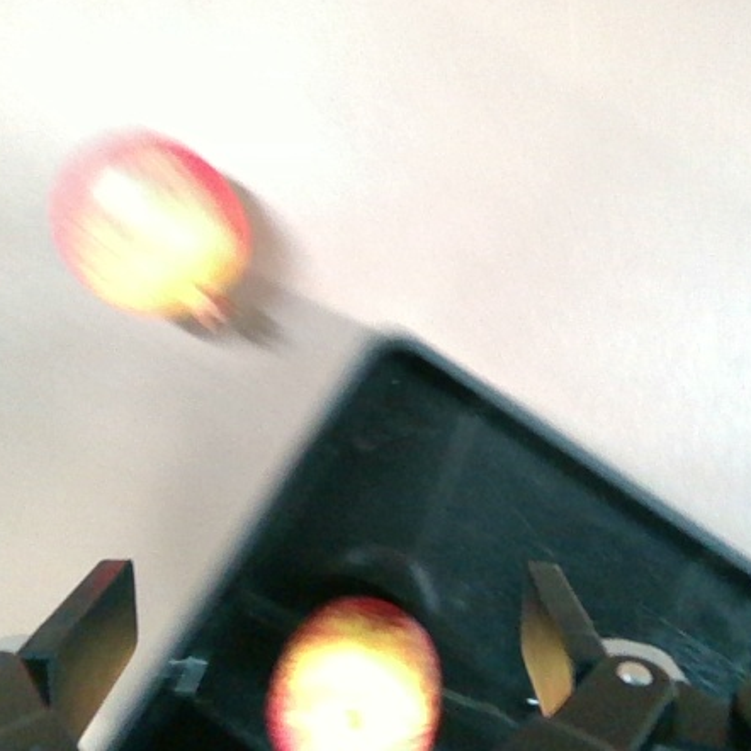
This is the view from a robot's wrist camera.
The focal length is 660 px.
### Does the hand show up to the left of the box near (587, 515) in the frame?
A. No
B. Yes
B

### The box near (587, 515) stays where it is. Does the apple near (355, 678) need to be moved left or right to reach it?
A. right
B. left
A

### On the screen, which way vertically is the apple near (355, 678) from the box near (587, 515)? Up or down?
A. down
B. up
A

